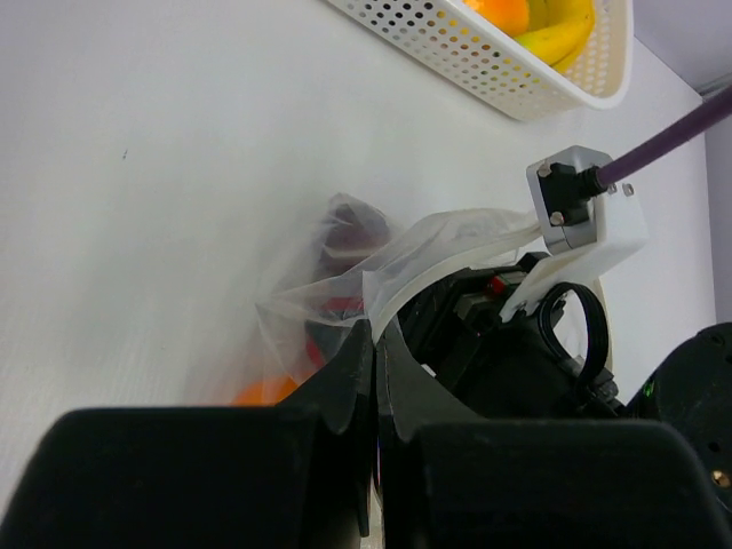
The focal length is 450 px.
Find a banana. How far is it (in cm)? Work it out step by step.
Location: (553, 42)
Edges: (553, 25), (563, 57)
Size in pixels = √((563 - 553)² + (57 - 25)²) = 34 px
Actual size ≈ 2.8 cm
Distance = focal length × actual size / size in pixels = 450 × 2.8 / 34 = 37.1 cm
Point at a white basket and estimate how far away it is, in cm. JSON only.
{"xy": [440, 33], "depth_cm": 34.5}
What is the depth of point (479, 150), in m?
0.42
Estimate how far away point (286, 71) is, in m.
0.33
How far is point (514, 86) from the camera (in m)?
0.39
